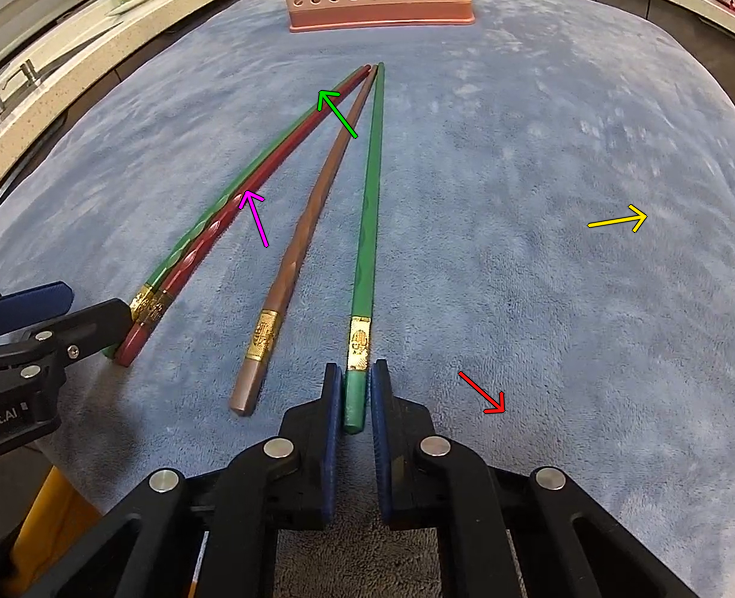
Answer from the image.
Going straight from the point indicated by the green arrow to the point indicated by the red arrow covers 22 centimetres.
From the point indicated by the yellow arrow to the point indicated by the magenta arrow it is 20 centimetres.
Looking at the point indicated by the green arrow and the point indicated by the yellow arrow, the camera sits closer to the point indicated by the yellow arrow.
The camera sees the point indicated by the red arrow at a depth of 11 centimetres.
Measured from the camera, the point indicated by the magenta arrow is 17 centimetres away.
